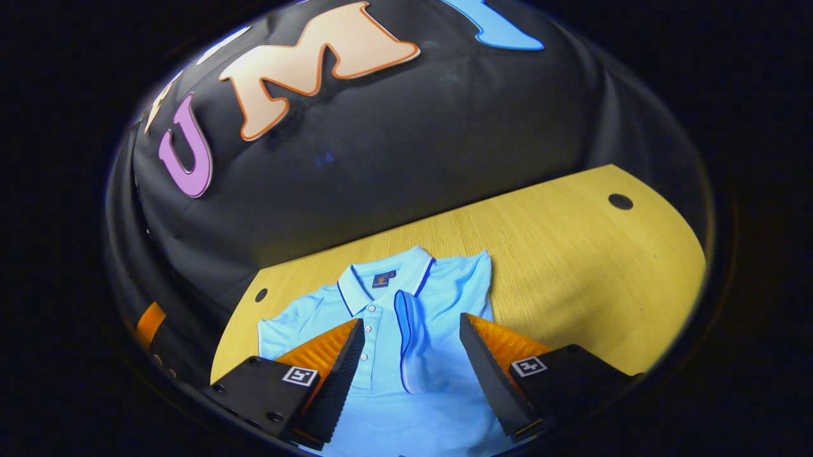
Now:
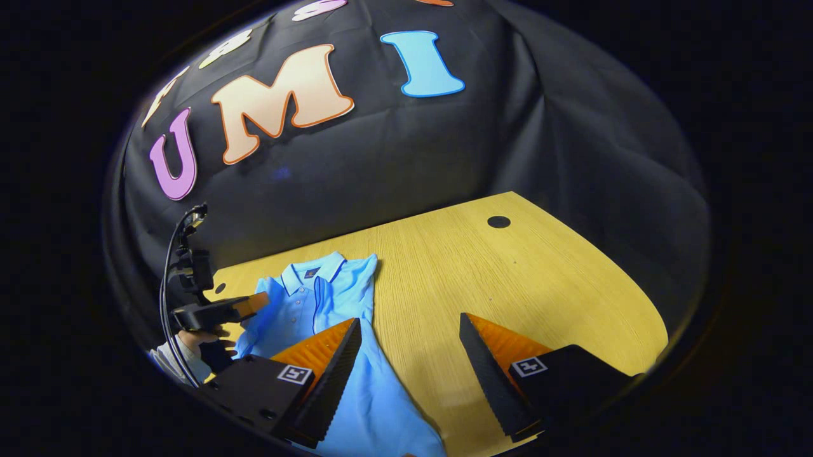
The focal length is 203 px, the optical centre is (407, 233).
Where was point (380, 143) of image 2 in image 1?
[465, 94]
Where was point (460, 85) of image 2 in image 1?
[538, 44]
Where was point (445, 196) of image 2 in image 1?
[548, 168]
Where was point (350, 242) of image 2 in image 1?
[432, 230]
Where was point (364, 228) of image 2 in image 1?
[450, 211]
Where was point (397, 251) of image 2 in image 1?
[509, 243]
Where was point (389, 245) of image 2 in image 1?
[494, 234]
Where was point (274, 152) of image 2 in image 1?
[311, 115]
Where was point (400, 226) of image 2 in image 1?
[502, 208]
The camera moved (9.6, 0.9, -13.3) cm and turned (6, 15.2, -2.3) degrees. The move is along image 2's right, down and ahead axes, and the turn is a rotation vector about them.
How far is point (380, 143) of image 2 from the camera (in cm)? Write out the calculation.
Match in image 1: (465, 94)
Lens distortion: too large to triangulate
Depth ~ 42.1 cm
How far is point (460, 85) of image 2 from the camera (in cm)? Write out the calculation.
Match in image 1: (538, 44)
Lens distortion: too large to triangulate
Depth ~ 37.2 cm
